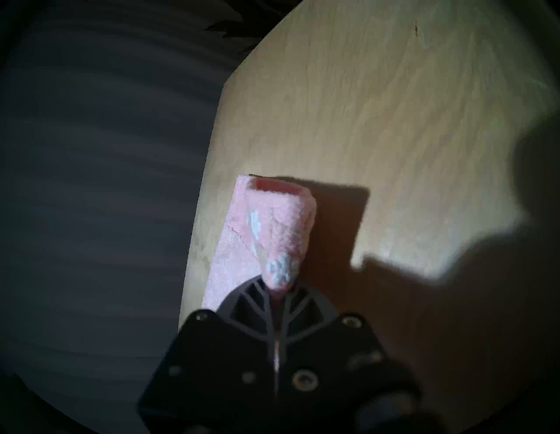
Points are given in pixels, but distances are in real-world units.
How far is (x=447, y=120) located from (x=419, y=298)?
2.73 inches

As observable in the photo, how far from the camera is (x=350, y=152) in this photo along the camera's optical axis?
0.11 meters

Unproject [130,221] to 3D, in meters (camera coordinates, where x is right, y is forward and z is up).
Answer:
(-0.586, 0.804, -0.025)

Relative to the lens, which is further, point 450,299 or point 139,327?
point 139,327

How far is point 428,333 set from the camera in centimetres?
6.8

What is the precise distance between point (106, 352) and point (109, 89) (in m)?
1.15

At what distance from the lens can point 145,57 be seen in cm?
69.7

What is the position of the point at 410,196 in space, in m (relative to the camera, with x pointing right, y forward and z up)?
(0.055, 0.083, 0.008)

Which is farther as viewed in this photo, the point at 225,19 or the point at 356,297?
the point at 225,19

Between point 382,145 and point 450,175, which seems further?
point 382,145

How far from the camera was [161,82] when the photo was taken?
0.75m

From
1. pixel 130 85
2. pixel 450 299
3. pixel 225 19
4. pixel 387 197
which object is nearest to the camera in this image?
pixel 450 299

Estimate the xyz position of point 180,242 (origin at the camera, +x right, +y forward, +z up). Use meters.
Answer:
(-0.426, 0.917, -0.117)

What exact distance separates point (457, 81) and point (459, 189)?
45mm

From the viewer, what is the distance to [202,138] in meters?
0.87

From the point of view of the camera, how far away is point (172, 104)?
0.79 meters

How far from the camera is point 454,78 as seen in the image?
6.9cm

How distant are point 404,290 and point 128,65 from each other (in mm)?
1046

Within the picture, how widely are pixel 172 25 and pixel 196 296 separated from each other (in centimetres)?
102.4

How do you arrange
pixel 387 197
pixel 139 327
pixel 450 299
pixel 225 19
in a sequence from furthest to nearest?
pixel 139 327, pixel 225 19, pixel 387 197, pixel 450 299

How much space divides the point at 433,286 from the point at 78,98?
3.482 feet

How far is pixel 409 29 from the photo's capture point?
0.09 meters

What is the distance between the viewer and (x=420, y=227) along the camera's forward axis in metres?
0.08
